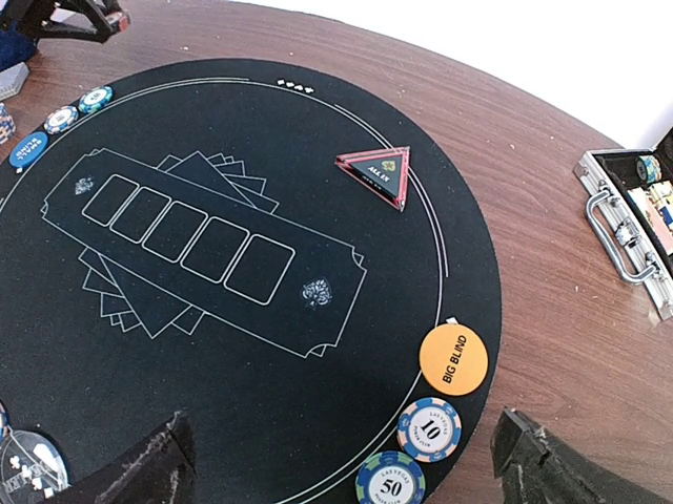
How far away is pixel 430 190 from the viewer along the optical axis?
0.961 ft

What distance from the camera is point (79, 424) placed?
0.16 m

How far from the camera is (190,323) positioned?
207 mm

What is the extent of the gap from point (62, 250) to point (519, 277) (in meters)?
0.36

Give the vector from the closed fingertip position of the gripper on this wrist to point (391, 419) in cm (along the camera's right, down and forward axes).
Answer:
(2.8, 4.7, 10.2)

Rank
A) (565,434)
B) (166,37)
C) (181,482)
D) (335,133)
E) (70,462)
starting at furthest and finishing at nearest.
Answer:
(166,37)
(335,133)
(565,434)
(70,462)
(181,482)

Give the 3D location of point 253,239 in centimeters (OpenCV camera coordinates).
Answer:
(-6.1, -0.7, 24.5)

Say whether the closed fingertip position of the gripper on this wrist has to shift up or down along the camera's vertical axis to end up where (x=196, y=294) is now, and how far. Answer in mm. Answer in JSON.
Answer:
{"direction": "up", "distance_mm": 25}

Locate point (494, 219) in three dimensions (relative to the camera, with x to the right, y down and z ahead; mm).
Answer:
(133, -25, 291)

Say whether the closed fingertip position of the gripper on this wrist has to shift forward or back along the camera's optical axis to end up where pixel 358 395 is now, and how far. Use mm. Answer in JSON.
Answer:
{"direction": "forward", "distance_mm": 108}

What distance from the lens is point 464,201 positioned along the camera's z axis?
0.29m

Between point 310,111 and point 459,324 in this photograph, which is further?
point 310,111

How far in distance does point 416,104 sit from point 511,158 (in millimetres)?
117

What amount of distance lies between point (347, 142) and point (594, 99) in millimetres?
406

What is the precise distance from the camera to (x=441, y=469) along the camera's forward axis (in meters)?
0.18

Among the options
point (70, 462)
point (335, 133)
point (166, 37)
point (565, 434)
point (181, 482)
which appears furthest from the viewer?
point (166, 37)

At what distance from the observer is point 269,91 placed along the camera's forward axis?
1.100 ft

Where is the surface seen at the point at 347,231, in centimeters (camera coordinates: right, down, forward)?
(0.4, -1.3, 25.9)

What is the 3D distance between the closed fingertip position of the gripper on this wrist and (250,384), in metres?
0.12

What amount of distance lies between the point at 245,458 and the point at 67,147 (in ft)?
1.04

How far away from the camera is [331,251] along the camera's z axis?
24.9 cm

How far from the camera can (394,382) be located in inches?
8.15

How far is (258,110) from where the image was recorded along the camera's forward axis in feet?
1.04

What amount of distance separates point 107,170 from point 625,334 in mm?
484

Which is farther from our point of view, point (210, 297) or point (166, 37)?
point (166, 37)

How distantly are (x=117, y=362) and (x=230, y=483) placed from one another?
10.1 centimetres

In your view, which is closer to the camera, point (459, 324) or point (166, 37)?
point (459, 324)
